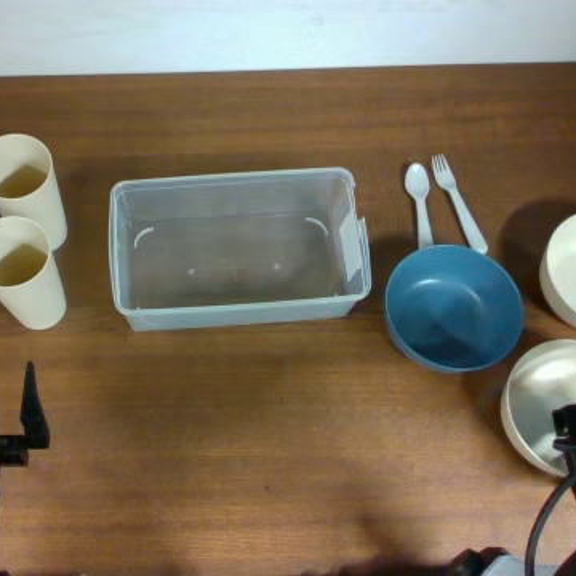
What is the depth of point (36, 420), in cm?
70.5
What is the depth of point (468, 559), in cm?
71.1
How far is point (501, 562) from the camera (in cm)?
67.2
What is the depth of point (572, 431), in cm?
79.6
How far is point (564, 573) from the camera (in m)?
0.492
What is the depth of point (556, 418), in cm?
82.8
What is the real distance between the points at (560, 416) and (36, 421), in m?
0.581
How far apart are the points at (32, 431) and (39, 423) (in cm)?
1.6
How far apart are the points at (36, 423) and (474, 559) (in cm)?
44.7
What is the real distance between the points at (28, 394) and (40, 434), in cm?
4.2
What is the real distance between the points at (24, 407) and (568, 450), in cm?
58.5
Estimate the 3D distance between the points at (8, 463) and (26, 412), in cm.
6.6
